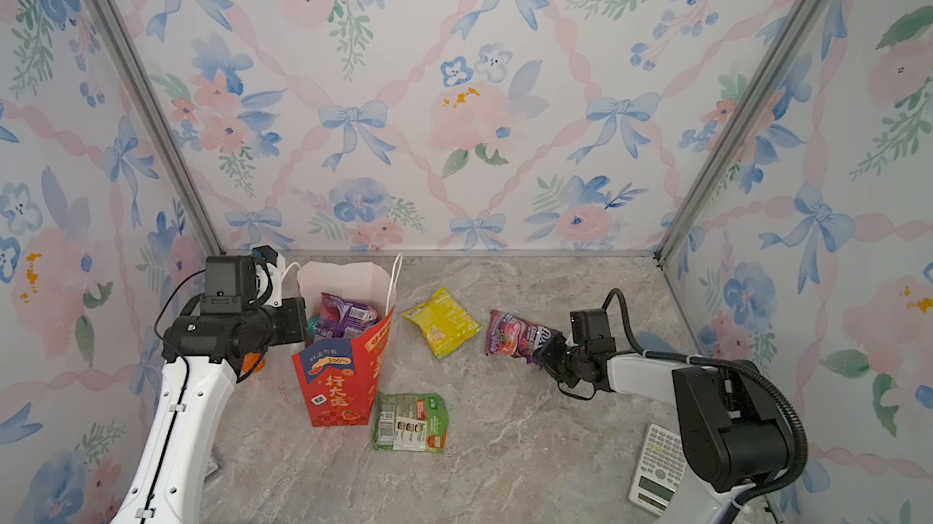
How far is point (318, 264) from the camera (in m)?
0.845
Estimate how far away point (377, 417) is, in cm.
93.4
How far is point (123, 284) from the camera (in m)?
0.875
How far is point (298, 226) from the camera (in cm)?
120.8
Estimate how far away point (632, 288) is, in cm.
116.7
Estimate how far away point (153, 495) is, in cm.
41.0
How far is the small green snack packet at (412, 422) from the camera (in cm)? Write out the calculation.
Edges: (374, 422), (450, 422)
Actual span ~ 15.1 cm
Apparent span = 450 - 374 = 76 px
Focal length ~ 470 px
Distance from the camera = focal length * actual span / apparent span = 470 * 15.1 / 76 = 93.4 cm
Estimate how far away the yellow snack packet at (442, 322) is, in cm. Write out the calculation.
Edges: (424, 301), (460, 343)
Actual span ~ 12.7 cm
Apparent span = sqrt((460 - 424)**2 + (343 - 301)**2) = 55 px
Distance from the camera = focal length * actual span / apparent span = 470 * 12.7 / 55 = 108.5 cm
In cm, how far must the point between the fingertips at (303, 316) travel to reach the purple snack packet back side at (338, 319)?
9.7
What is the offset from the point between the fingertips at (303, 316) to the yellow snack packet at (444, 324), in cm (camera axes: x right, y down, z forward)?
25.5, 2.7, 27.6
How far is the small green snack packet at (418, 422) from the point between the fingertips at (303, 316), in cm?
32.8
